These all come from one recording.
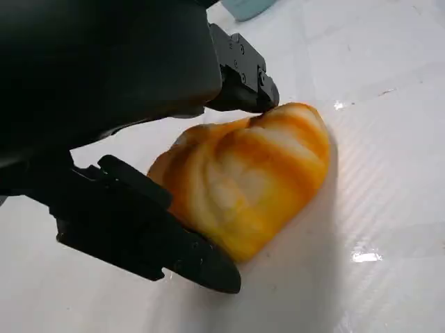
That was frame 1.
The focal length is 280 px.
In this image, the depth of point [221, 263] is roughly 12 cm.
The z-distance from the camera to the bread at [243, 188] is 12 cm.
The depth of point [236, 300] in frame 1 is 13 cm.
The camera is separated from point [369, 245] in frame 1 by 11 cm.
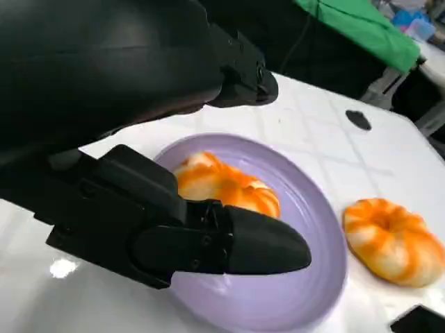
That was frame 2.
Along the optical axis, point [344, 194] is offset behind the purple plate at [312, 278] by 12 cm.
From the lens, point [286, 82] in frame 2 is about 56 cm away.
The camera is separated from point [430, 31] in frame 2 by 92 cm.
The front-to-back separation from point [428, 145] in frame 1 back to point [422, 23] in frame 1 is 5 cm.
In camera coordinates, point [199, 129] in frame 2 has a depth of 36 cm.
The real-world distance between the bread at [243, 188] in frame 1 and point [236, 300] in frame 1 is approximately 5 cm.
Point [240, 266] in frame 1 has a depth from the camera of 14 cm.
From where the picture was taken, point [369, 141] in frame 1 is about 14 cm away.
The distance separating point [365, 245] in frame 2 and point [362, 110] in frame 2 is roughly 41 cm.
